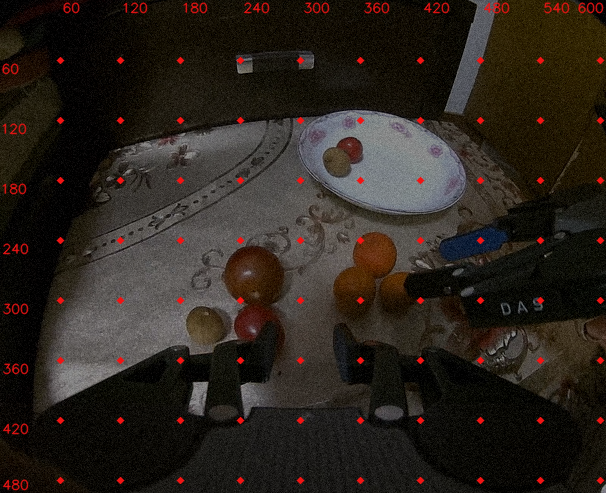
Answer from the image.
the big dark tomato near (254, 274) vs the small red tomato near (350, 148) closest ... the big dark tomato
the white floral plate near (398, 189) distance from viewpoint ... 27.5 centimeters
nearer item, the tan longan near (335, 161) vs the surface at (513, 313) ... the surface at (513, 313)
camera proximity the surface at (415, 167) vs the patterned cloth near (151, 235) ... the patterned cloth near (151, 235)
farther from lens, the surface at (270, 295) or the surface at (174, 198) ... the surface at (174, 198)
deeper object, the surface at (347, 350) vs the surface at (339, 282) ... the surface at (339, 282)
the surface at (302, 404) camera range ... 16.6 centimeters
